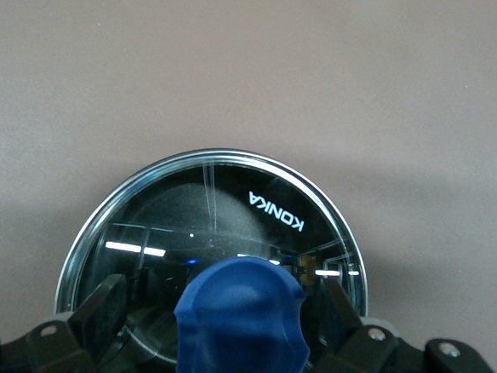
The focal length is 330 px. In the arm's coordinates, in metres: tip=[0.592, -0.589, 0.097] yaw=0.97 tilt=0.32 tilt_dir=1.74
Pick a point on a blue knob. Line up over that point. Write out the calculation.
Blue knob: pixel (242, 313)
Spot straight below the gripper: (223, 297)
Gap right in the picture ≈ 0.006 m
Gap up in the picture ≈ -0.004 m
Picture right, in the arm's axes = (cos(yaw), sin(yaw)) = (cos(0.97), sin(0.97)) = (0.565, 0.825)
Picture up, in the arm's axes = (-sin(yaw), cos(yaw)) = (-0.825, 0.565)
Move = gap right × picture right + gap up × picture up = 0.006 × (0.565, 0.825) + (-0.004) × (-0.825, 0.565) = (0.007, 0.003) m
Goal = tip + move = (0.592, -0.589) + (0.007, 0.003) = (0.599, -0.586) m
Distance to move = √(0.007² + 0.003²) = 0.008 m
Lined up before moving (within 0.02 m)? 0.008 < 0.02, so yes
